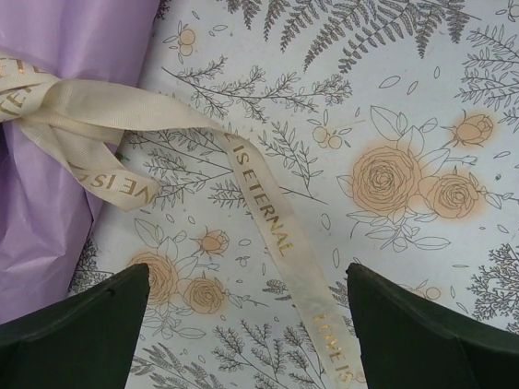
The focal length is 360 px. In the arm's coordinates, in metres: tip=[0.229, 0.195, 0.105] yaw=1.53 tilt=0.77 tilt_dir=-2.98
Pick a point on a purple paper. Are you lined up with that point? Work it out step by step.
Purple paper: pixel (31, 214)
Spot straight below the gripper: (275, 238)
Error right in the picture ≈ -0.138 m
Error up in the picture ≈ 0.018 m
Picture right, in the arm's axes = (cos(yaw), sin(yaw)) = (cos(1.53), sin(1.53)) = (0.041, 0.999)
Picture up, in the arm's axes = (-sin(yaw), cos(yaw)) = (-0.999, 0.041)
Move = error right × picture right + error up × picture up = -0.138 × (0.041, 0.999) + 0.018 × (-0.999, 0.041) = (-0.024, -0.137) m
Target = tip + move = (0.229, 0.195) + (-0.024, -0.137) = (0.205, 0.058) m
Distance to move = √((-0.024)² + (-0.137)²) = 0.139 m
Lined up (within 0.02 m)? 0.139 ≥ 0.02, so no
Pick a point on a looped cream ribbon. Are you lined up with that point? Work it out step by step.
Looped cream ribbon: pixel (70, 115)
Spot straight below the gripper: (275, 238)
Error right in the picture ≈ -0.103 m
Error up in the picture ≈ 0.073 m
Picture right, in the arm's axes = (cos(yaw), sin(yaw)) = (cos(1.53), sin(1.53)) = (0.041, 0.999)
Picture up, in the arm's axes = (-sin(yaw), cos(yaw)) = (-0.999, 0.041)
Move = error right × picture right + error up × picture up = -0.103 × (0.041, 0.999) + 0.073 × (-0.999, 0.041) = (-0.077, -0.100) m
Target = tip + move = (0.229, 0.195) + (-0.077, -0.100) = (0.152, 0.095) m
Distance to move = √((-0.077)² + (-0.100)²) = 0.126 m
Lined up (within 0.02 m)? 0.126 ≥ 0.02, so no
